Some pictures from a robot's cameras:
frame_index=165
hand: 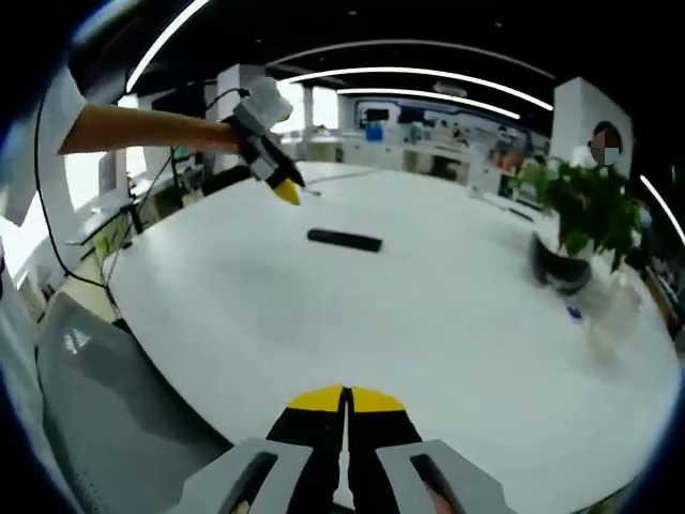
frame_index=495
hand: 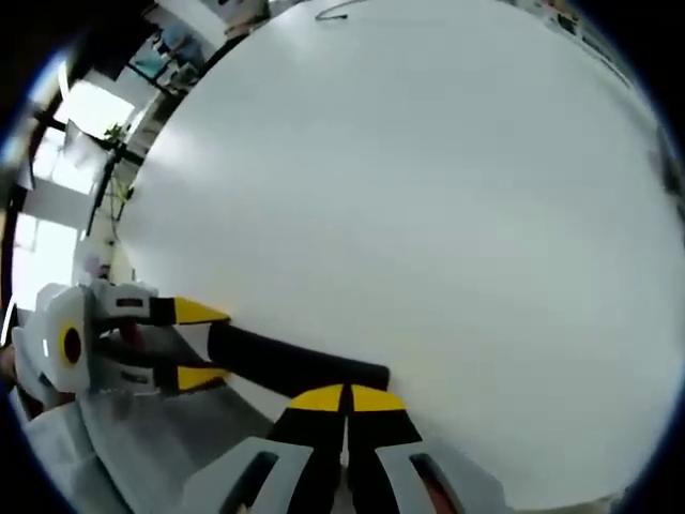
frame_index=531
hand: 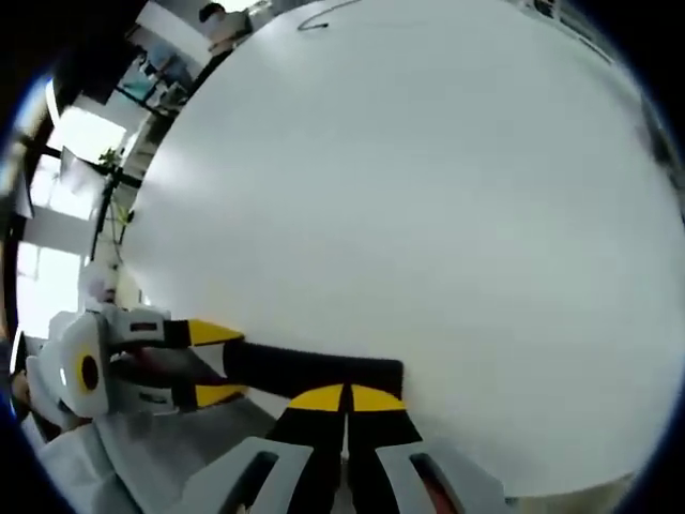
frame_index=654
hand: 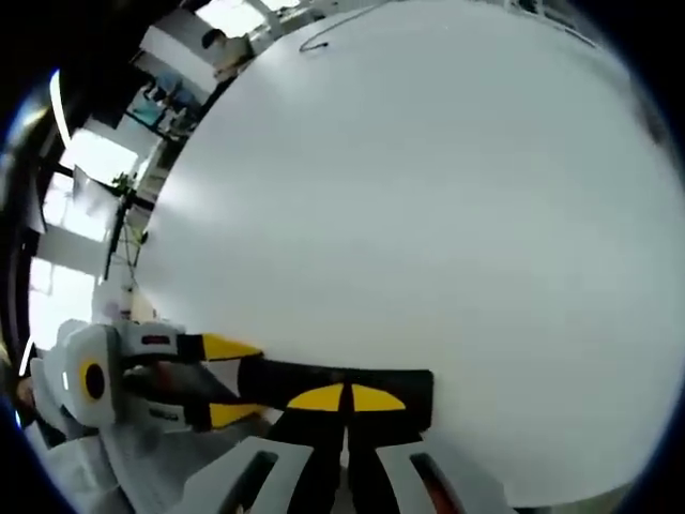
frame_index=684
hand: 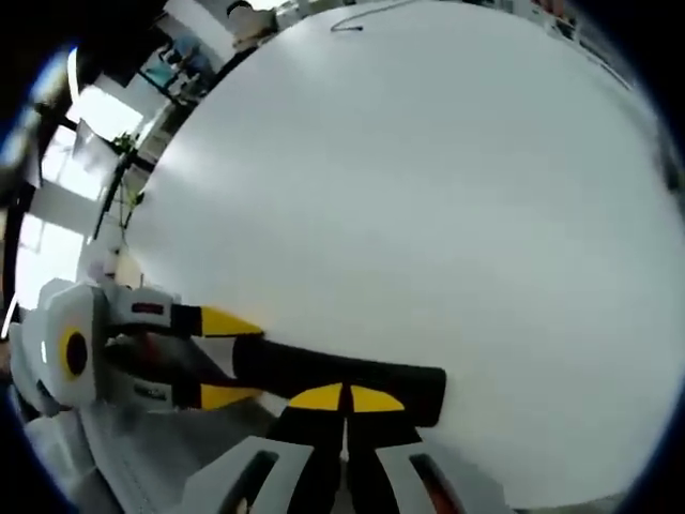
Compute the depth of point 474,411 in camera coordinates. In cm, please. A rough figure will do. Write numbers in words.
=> eleven centimetres
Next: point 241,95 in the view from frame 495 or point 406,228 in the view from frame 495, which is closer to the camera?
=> point 406,228 in the view from frame 495
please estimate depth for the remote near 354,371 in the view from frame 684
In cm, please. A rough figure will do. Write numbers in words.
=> twelve centimetres
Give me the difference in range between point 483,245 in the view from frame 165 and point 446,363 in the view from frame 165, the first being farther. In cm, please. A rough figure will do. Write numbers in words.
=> twenty-two centimetres
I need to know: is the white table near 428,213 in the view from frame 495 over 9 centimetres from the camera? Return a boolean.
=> true
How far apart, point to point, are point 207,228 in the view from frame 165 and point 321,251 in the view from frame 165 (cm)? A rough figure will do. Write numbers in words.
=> thirty-five centimetres
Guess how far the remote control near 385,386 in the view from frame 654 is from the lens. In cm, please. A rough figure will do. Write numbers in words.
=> eleven centimetres
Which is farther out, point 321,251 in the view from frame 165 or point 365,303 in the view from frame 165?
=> point 321,251 in the view from frame 165
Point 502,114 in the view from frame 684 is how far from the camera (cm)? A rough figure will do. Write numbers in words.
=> thirteen centimetres
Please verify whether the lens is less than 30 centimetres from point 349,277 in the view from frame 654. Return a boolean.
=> true
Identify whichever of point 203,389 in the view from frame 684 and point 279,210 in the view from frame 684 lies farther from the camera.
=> point 279,210 in the view from frame 684
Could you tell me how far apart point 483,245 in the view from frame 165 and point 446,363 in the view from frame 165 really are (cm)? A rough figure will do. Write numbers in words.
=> thirty-five centimetres
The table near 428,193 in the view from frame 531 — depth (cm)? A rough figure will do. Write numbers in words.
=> fourteen centimetres
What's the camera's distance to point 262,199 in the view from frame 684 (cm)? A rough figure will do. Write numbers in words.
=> twenty centimetres
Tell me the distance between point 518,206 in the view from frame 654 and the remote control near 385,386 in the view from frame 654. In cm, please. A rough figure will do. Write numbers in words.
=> fourteen centimetres
